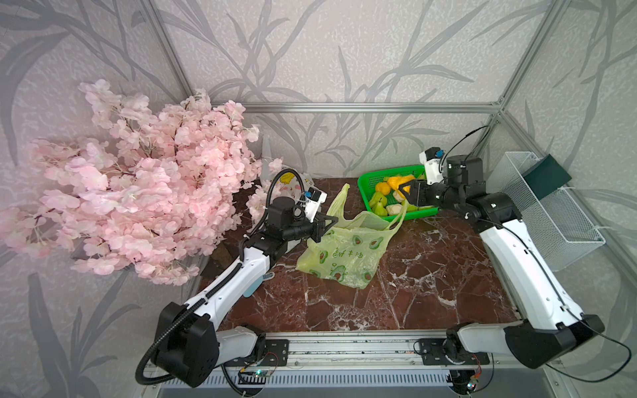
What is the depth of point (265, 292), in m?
0.87
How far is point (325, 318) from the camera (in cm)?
81.9
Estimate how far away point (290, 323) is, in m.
0.81
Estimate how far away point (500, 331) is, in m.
0.50
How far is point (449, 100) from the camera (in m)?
0.97
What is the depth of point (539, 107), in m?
0.81
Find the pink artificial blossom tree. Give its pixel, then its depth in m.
(152, 190), 0.423 m
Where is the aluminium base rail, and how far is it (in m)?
(391, 359), 0.739 m
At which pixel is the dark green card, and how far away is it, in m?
(543, 177), 0.744 m
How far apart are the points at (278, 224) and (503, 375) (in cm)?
77.7
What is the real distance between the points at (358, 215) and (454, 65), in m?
0.63
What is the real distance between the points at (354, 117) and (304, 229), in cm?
57.6
